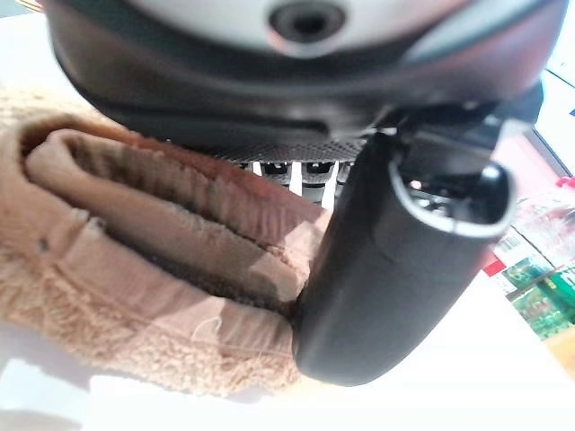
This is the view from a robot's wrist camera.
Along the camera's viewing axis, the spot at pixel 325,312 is 3.2 inches out.
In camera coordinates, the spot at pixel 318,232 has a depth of 3.7 inches.
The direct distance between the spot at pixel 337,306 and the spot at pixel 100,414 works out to 3.6 inches.
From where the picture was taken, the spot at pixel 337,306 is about 3.0 inches away.
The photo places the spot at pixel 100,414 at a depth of 3.7 inches.
